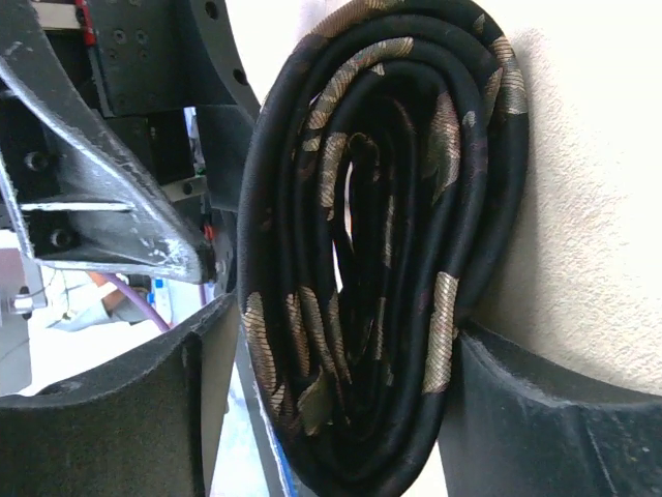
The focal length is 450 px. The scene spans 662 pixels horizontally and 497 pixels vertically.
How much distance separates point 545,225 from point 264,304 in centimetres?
7.1

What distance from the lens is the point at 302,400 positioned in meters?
0.106

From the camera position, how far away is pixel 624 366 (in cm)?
9.4

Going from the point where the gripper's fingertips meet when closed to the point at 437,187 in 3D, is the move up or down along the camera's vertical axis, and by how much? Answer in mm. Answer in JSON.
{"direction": "up", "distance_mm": 32}

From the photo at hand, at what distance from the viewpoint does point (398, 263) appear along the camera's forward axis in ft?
0.368

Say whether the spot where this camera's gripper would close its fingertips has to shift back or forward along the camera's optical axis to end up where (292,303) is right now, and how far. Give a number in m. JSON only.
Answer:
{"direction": "back", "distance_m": 0.045}

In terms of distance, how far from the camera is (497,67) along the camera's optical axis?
106 millimetres

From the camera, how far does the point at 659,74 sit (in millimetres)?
84

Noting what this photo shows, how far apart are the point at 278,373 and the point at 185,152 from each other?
0.152 m

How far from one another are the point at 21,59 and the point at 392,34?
11.3 cm

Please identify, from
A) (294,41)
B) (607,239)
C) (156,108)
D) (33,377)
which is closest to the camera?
(607,239)

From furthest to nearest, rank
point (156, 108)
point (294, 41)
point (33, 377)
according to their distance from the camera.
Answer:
point (33, 377), point (294, 41), point (156, 108)

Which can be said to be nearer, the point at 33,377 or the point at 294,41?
the point at 294,41

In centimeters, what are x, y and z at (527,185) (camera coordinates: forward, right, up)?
(11.3, 5.0, 1.6)

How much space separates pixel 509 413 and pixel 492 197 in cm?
5.4

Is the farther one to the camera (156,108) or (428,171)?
(156,108)

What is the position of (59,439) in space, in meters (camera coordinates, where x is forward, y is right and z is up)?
(0.052, -0.032, -0.022)

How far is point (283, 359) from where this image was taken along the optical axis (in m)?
0.105

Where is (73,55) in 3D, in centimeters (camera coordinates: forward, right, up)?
(17.6, -10.1, 7.6)

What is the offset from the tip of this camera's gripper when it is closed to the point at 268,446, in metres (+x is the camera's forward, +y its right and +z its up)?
(0.175, -0.045, -0.127)

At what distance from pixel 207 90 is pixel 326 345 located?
143 mm

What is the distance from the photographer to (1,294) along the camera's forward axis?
103.3cm

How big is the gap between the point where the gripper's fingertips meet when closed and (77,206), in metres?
0.093

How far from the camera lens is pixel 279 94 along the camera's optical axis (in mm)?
102

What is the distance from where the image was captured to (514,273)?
0.119 m

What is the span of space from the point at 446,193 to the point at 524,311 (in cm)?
4.0
